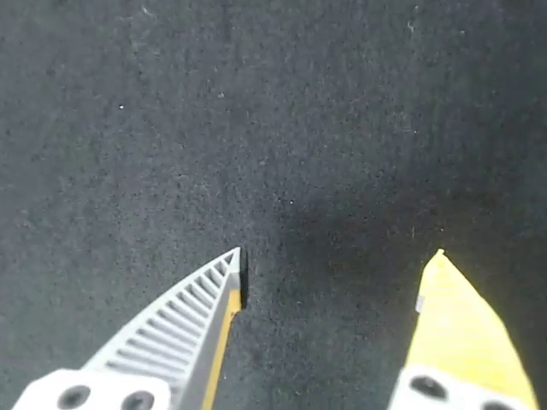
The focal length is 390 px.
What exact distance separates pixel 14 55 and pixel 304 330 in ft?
0.517

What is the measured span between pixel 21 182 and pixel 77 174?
24mm

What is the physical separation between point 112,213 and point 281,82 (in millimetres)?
83

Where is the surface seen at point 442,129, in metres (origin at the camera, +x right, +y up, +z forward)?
(0.064, 0.026, 0.141)

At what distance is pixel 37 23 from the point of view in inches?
6.03

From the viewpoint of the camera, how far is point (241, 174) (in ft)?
0.487

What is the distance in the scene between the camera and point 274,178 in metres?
0.147

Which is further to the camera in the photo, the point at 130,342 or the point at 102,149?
the point at 102,149

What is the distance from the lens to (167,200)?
15.2cm

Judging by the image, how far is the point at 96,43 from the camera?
0.497ft

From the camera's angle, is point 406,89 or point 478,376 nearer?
point 478,376

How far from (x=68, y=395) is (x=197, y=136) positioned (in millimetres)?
99

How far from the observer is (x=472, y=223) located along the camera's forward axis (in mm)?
141

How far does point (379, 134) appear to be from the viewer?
5.63 inches

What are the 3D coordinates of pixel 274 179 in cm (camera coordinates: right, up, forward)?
(0.4, 0.8, 14.7)

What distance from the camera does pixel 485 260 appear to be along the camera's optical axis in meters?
0.142

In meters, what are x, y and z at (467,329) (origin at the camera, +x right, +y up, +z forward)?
(0.048, -0.030, 0.091)

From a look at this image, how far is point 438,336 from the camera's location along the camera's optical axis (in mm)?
90

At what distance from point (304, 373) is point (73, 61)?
0.151 meters

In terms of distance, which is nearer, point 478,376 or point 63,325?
point 478,376
